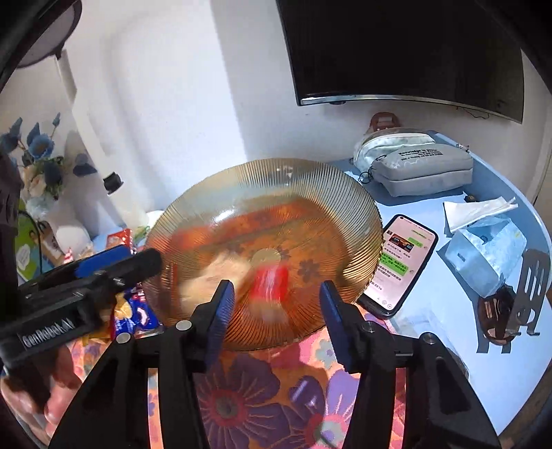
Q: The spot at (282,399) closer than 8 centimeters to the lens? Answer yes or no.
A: No
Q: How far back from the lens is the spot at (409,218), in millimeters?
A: About 262 millimeters
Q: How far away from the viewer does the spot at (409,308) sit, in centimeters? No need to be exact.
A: About 18 centimeters
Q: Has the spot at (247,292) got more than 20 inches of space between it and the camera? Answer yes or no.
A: No
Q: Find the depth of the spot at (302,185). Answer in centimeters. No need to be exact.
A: About 31 centimeters
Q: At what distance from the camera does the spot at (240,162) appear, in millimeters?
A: About 407 millimeters
